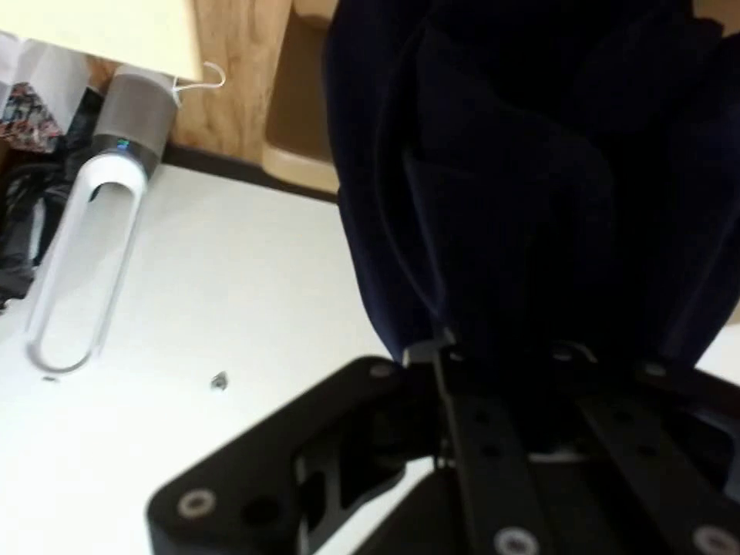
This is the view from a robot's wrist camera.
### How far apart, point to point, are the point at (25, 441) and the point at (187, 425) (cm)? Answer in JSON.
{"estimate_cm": 59}

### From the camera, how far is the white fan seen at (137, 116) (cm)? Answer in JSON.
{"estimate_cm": 210}

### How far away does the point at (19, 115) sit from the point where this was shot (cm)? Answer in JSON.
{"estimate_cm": 189}

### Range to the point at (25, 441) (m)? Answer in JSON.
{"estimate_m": 2.14}

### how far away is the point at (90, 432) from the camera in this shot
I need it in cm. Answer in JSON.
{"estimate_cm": 215}

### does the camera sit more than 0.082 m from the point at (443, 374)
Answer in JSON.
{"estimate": true}

